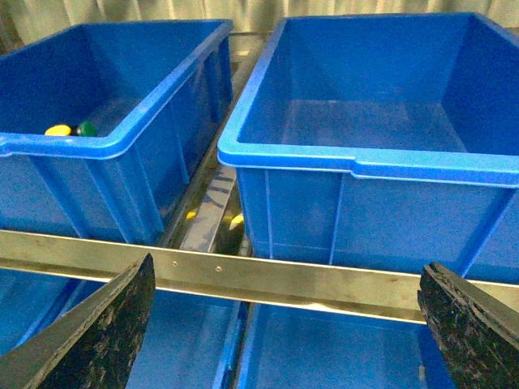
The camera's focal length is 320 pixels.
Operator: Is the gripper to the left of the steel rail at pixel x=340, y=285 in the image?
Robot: yes
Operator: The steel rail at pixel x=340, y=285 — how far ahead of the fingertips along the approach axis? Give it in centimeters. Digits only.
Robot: 18.0
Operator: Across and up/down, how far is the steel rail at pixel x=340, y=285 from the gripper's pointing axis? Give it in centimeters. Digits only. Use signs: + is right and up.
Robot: (8.0, -18.8)
